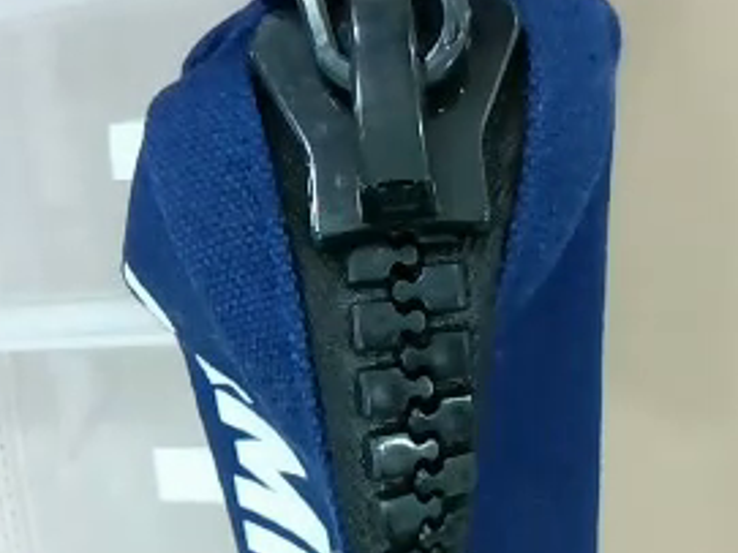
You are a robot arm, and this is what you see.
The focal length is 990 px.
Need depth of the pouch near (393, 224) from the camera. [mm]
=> Approximately 109 mm.
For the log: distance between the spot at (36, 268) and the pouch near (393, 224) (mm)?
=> Approximately 560 mm.
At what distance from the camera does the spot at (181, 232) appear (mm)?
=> Approximately 123 mm.
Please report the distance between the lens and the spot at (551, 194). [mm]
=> Approximately 124 mm.
